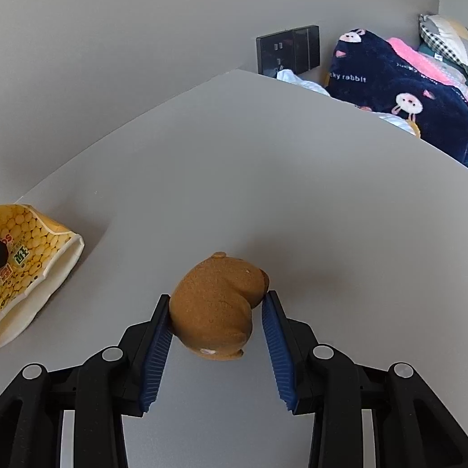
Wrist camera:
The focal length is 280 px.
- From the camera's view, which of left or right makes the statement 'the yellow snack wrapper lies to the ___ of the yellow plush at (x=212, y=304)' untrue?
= right
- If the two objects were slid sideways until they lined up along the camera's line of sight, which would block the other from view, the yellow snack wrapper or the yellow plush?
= the yellow plush
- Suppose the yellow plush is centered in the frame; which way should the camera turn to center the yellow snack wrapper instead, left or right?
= left
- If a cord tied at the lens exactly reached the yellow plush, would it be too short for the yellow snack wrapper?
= yes
